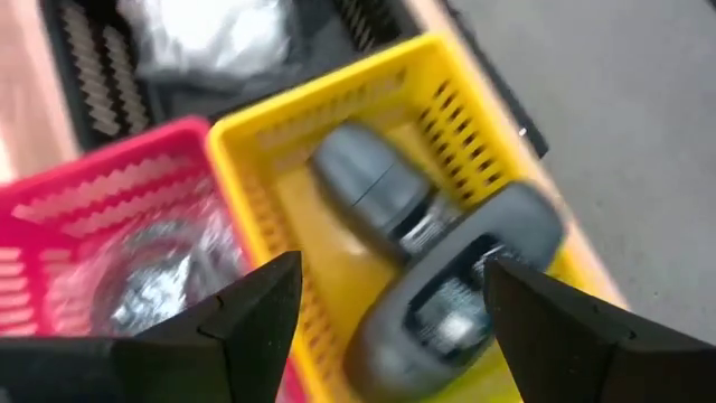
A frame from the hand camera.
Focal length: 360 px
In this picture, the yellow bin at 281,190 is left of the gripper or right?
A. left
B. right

A

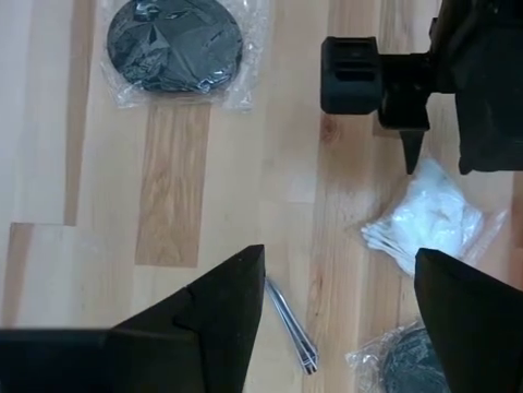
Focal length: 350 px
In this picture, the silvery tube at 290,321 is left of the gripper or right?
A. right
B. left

B

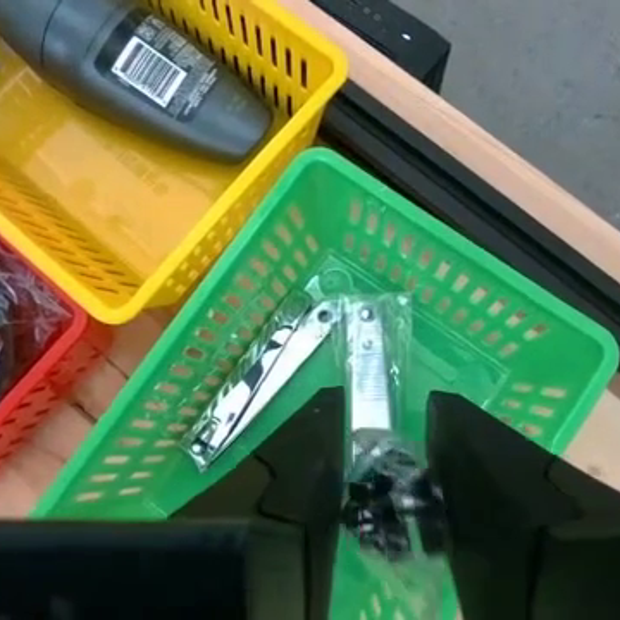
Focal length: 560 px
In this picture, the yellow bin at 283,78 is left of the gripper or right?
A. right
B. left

B

